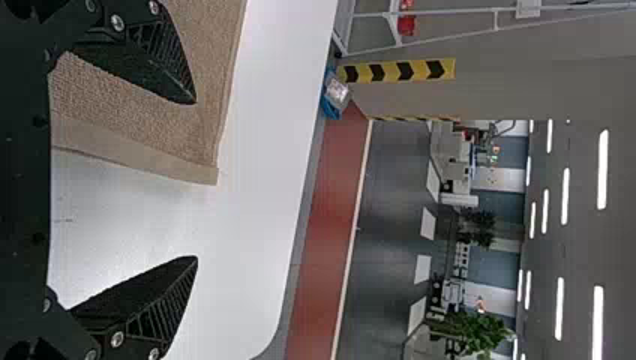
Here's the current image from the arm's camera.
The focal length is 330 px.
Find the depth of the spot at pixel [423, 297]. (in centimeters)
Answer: 715.7
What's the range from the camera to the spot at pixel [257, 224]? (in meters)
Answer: 0.358
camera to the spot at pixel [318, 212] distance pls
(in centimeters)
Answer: 233.3
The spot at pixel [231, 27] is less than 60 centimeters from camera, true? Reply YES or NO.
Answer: YES.
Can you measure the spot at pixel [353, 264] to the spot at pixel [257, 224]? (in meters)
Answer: 2.850
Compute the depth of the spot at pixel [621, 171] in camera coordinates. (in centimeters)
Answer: 442.8
